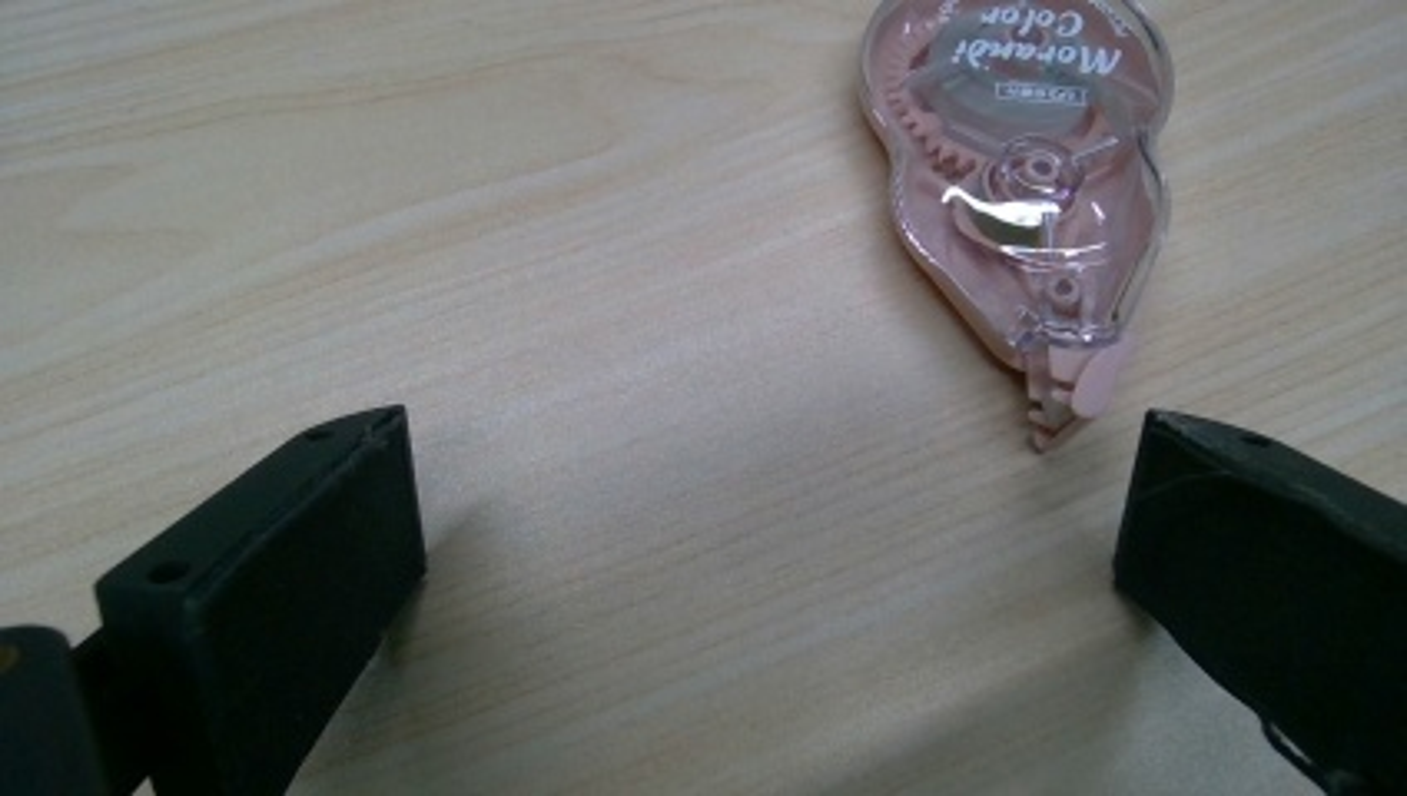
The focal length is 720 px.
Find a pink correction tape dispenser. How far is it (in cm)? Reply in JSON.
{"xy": [1017, 91], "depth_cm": 12.3}
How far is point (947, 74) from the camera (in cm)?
12.6
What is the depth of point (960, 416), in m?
0.11
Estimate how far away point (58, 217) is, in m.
0.13
